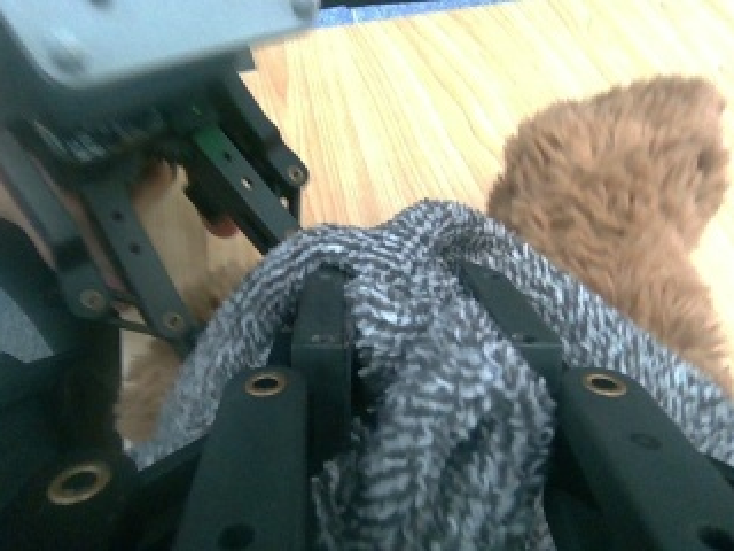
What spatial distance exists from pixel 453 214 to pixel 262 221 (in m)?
0.077

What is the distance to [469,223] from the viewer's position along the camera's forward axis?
0.110 metres

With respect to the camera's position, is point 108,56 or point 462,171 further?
point 462,171

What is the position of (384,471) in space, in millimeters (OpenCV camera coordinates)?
(2, 28, 70)

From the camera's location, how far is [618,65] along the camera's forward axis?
33.6 cm

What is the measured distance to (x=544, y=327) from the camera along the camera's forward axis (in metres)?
0.080

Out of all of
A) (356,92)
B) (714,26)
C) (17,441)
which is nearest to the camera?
(17,441)

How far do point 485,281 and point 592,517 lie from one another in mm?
44

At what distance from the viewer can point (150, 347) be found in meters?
0.222

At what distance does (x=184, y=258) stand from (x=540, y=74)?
0.834 feet

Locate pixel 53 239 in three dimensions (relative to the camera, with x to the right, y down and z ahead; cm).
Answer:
(-8.3, -0.9, 13.0)

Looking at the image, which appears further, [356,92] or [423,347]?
[356,92]

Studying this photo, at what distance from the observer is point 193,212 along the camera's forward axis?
267mm

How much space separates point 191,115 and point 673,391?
148 mm

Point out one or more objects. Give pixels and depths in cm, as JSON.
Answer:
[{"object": "grey knitted garment", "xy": [448, 379], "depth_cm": 7.3}]

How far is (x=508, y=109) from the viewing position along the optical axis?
1.028ft

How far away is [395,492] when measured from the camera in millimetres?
69

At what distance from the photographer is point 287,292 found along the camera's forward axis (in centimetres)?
9.5
